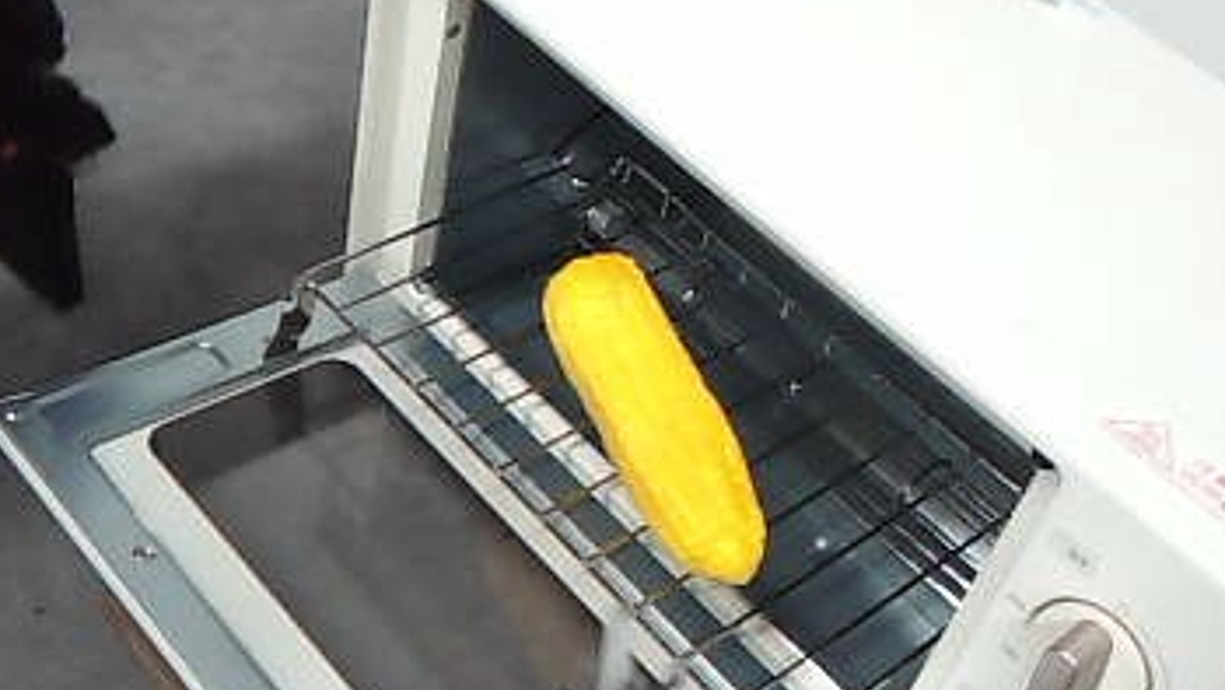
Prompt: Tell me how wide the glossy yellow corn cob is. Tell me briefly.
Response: Maybe 4 centimeters.

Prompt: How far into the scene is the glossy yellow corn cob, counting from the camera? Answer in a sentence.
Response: It's 51 centimeters away.

